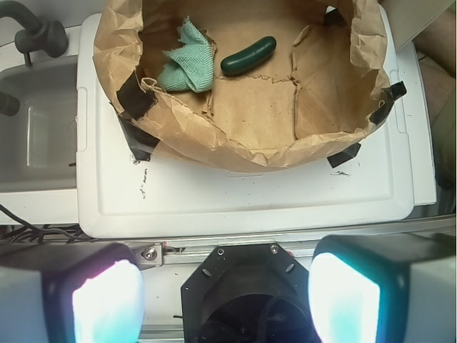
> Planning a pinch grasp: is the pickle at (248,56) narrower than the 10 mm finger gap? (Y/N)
N
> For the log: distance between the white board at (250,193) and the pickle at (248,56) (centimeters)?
16.1 cm
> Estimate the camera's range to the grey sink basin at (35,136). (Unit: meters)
0.301 m
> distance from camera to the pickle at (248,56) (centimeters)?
27.0 cm
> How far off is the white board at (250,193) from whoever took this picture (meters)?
0.281 m
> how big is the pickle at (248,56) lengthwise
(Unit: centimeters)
7.1 cm
